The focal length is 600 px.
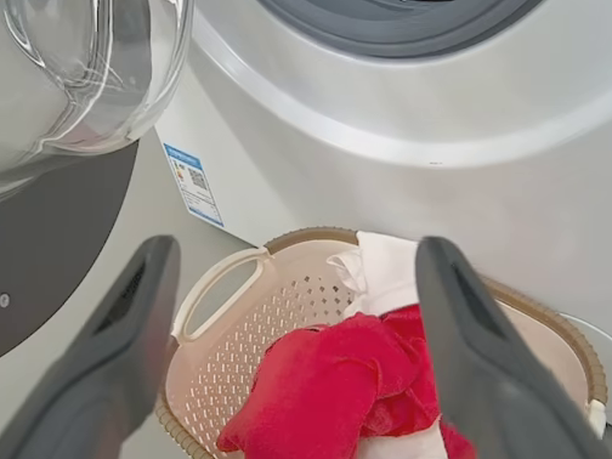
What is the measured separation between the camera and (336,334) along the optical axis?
17.42 inches

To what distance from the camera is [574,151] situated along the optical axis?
1.170 ft

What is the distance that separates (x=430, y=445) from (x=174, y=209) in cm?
50.4

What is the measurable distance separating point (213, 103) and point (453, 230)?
26.5 cm

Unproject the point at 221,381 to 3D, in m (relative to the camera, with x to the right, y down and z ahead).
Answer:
(-0.072, 0.127, 0.520)

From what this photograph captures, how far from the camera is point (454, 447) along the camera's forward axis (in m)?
0.455

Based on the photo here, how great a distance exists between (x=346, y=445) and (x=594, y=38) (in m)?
0.291

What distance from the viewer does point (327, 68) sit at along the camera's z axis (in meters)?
0.472

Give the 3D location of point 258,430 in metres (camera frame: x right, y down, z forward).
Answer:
(-0.036, 0.144, 0.452)

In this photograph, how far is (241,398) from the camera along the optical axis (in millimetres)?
534

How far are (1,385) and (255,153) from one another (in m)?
0.388

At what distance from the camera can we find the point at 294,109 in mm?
515

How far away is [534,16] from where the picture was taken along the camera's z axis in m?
0.339

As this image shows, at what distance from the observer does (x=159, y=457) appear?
0.575m

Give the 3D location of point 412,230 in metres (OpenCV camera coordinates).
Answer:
(0.086, -0.001, 0.497)

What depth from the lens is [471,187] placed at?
42.8cm
